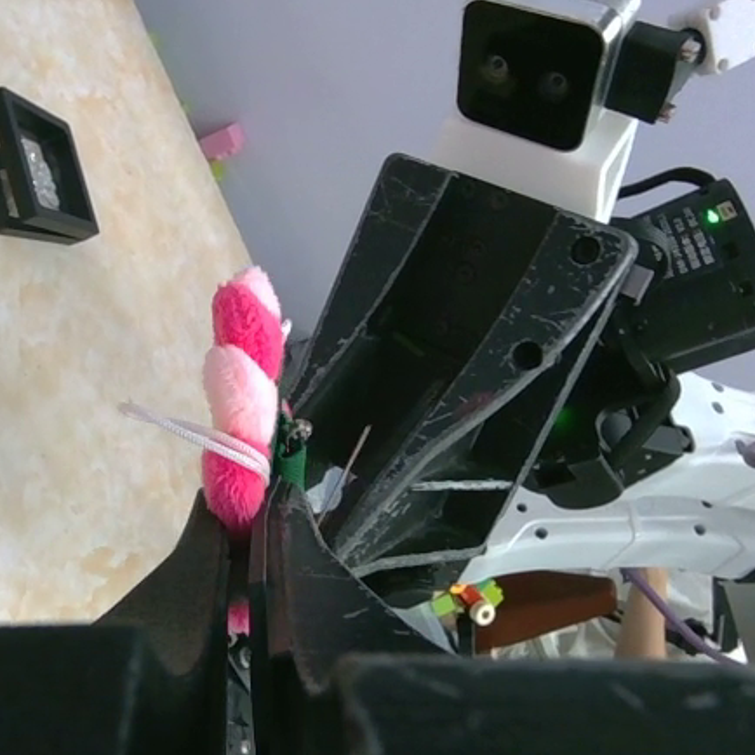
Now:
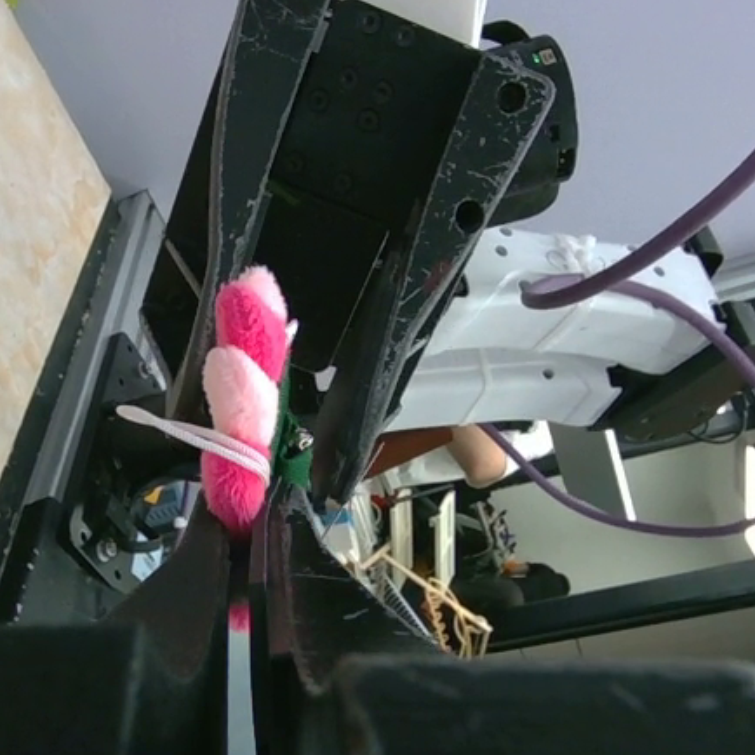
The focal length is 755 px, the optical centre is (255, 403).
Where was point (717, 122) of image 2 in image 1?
out of view
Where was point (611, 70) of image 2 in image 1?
out of view
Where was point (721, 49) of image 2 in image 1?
out of view
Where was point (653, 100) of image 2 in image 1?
out of view
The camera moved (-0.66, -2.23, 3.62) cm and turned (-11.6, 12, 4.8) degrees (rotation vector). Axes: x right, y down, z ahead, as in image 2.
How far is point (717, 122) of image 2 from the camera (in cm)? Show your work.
Same point in image 1: out of view, so can't triangulate
Depth by eye ≈ 66.3 cm
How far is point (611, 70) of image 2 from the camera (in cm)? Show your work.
Same point in image 1: out of view, so can't triangulate
Depth by eye ≈ 63.8 cm
